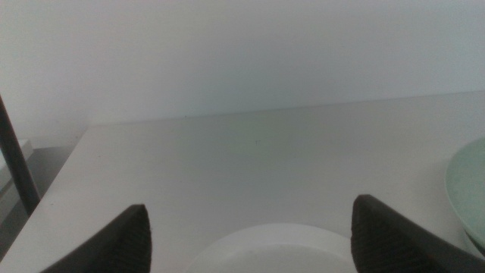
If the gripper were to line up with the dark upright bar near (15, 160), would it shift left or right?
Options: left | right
left
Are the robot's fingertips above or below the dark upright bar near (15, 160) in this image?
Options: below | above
below
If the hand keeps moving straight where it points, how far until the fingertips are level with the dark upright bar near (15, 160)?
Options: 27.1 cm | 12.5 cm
27.1 cm
